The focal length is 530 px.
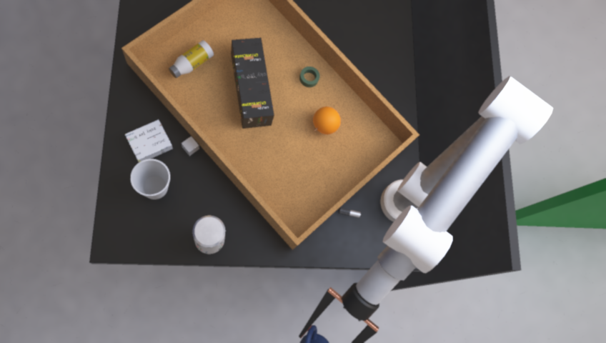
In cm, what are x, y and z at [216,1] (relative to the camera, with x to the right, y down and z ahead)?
(-21.8, -42.8, 133.2)

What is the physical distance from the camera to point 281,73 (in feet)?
4.378

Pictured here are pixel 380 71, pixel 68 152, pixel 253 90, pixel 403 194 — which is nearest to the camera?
pixel 403 194

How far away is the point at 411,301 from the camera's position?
2037mm

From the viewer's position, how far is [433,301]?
2.051 metres

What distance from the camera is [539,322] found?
82.50 inches

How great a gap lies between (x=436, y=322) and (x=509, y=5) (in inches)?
59.08

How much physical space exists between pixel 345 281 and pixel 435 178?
3.415 feet

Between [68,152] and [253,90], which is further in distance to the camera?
[68,152]

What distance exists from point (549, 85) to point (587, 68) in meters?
0.223

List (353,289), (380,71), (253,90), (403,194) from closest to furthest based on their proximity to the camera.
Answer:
(353,289), (403,194), (253,90), (380,71)

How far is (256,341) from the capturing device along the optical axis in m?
1.912

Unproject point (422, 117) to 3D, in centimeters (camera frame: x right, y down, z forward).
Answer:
(38.0, -17.1, 168.3)

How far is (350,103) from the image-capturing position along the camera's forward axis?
52.85 inches

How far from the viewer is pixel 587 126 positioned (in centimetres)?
237.3

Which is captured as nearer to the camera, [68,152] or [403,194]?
[403,194]

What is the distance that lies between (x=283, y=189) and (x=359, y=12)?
0.535 metres

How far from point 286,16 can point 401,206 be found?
571 mm

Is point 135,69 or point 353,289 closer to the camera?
point 353,289

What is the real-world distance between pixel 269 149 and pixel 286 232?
0.739ft

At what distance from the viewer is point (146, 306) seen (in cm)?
188.4

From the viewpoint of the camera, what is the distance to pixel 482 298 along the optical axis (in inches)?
82.09

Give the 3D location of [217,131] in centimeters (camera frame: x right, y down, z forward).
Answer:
(-20.4, -9.7, 126.8)
